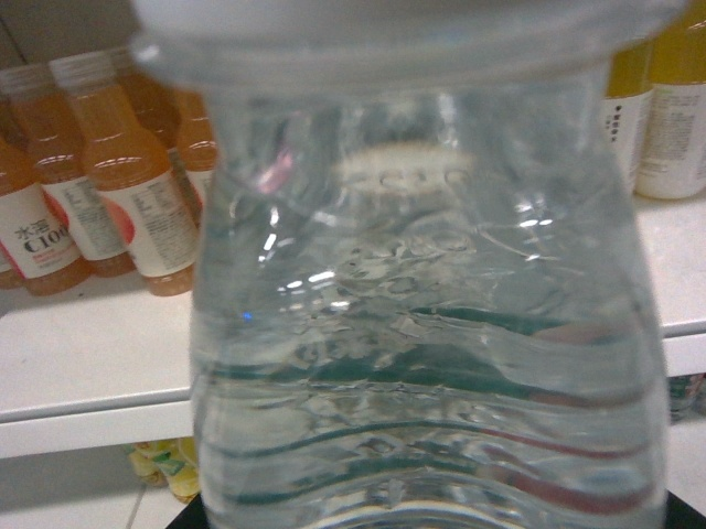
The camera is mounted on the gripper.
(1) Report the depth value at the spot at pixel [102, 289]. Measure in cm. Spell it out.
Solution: Forty-three centimetres
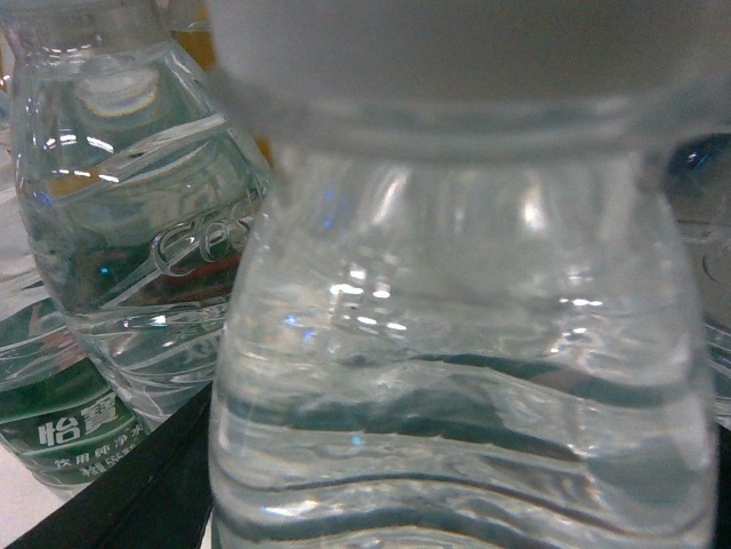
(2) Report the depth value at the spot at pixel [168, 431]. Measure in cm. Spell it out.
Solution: Eight centimetres
